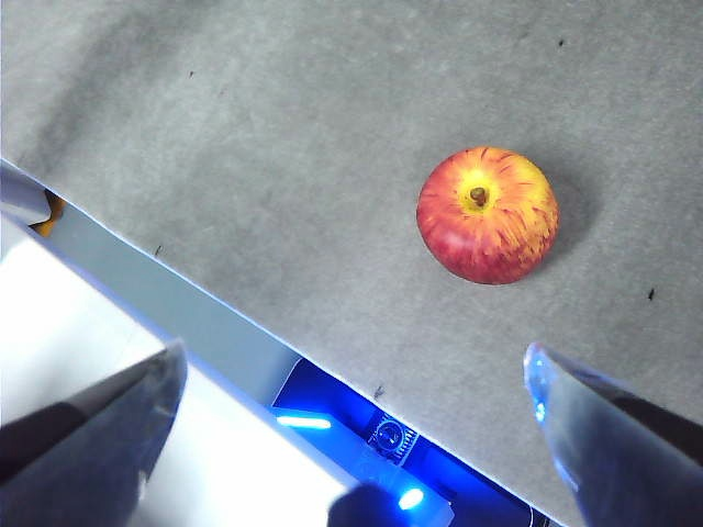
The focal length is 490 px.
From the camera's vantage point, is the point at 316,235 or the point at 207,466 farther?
the point at 316,235

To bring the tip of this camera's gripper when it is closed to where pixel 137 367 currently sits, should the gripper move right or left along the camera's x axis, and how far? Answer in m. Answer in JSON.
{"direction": "left", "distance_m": 0.040}

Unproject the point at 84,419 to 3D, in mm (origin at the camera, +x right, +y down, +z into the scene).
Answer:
(-38, 22, 69)

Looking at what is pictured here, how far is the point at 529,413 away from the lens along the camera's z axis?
0.276 m

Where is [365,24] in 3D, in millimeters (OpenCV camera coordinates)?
(4, -182, 381)

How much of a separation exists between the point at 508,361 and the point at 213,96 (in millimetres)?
321

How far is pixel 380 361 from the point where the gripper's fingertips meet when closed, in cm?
18.5

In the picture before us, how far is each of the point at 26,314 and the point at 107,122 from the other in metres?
0.192

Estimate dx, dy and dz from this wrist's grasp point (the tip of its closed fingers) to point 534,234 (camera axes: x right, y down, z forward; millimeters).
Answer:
(85, -39, 108)

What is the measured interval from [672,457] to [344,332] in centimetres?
27.3

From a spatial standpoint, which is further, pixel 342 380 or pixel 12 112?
pixel 12 112

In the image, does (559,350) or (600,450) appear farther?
(559,350)

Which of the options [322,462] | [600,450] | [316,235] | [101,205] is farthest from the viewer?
[101,205]

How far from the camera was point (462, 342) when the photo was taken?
11.73 inches

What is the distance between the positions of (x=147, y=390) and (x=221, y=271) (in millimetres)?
300

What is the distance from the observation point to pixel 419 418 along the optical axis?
0.975 feet

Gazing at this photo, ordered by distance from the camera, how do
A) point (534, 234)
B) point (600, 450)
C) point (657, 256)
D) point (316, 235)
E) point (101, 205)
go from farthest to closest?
point (101, 205) > point (316, 235) > point (657, 256) > point (534, 234) > point (600, 450)

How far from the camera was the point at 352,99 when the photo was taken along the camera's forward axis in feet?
1.212

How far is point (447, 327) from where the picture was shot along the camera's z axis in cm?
30.3

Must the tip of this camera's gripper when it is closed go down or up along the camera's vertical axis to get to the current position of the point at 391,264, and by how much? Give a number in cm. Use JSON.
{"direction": "up", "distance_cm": 2.5}

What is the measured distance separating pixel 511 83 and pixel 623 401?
0.288 meters

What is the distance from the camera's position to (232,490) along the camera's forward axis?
94mm

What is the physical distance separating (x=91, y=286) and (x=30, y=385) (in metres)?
0.099

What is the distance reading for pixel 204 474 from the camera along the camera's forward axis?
81mm

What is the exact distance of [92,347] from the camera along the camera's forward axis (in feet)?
1.358

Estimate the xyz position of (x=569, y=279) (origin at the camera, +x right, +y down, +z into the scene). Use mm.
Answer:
(119, 10, 284)

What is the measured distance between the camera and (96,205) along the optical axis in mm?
447
